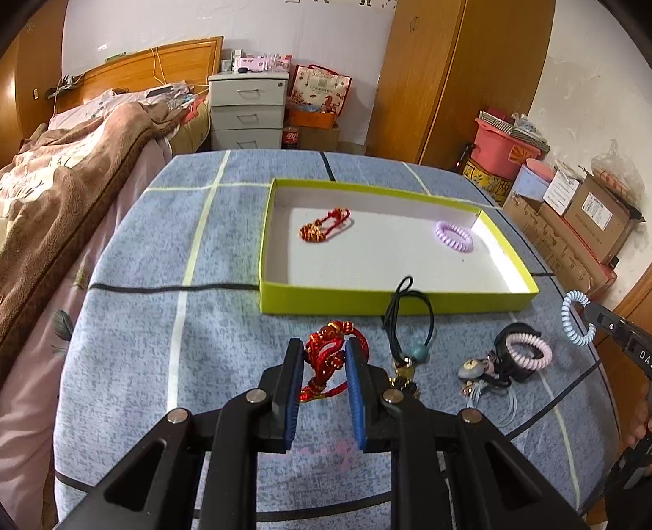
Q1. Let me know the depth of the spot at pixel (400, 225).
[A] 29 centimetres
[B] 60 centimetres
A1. [A] 29 centimetres

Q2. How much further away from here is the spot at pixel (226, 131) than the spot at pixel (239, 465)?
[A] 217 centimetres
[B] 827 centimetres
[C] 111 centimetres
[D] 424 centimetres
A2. [C] 111 centimetres

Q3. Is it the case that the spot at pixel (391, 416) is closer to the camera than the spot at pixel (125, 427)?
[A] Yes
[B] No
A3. [A] Yes

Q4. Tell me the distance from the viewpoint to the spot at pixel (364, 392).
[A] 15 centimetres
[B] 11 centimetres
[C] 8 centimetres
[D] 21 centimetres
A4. [C] 8 centimetres

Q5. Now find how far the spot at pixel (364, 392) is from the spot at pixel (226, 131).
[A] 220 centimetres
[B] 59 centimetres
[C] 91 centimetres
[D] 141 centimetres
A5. [D] 141 centimetres

